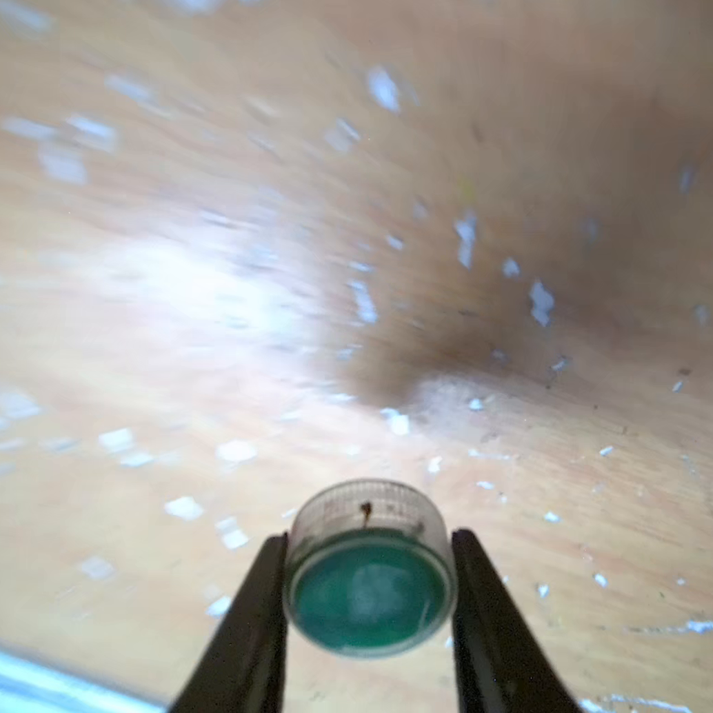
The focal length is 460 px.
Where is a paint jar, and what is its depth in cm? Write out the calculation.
Pixel: (372, 573)
Endpoints: (285, 568), (454, 568)
Size in pixels = 454 - 285 = 169 px
True size ≈ 2.9 cm
Depth = focal length × true size / size in pixels = 460 × 2.9 / 169 = 7.9 cm
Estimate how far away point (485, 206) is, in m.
0.11
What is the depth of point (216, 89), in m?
0.11
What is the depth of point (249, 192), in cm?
11.4
